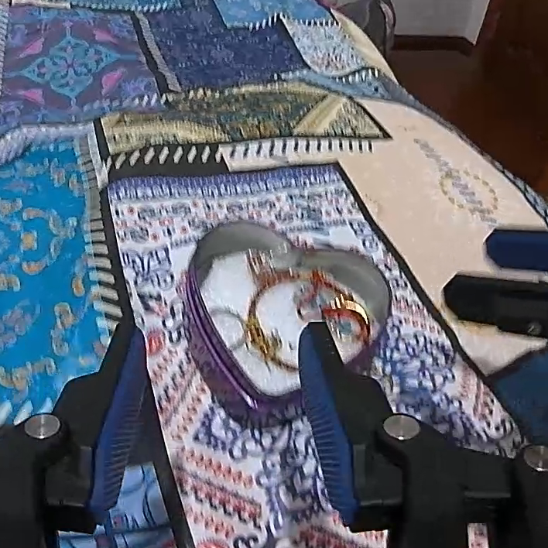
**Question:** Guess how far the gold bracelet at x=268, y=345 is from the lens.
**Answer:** 8.1 inches.

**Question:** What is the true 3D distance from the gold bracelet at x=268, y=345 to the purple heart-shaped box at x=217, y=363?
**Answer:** 1.0 inches.

